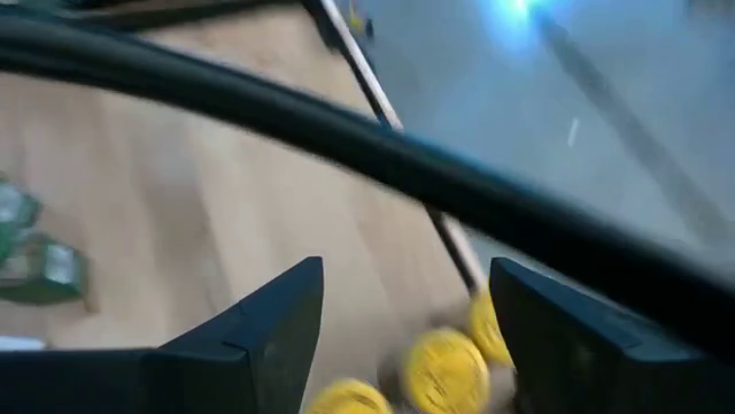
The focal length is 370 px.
**From the camera's view, which of left or right makes the statement 'the yellow lid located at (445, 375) lies to the ___ of the green-lidded jar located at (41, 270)' true?**
Right

**Which side of the frame, left or right, would you cut away to lose the green-lidded jar while keeping the yellow lid?**
Left

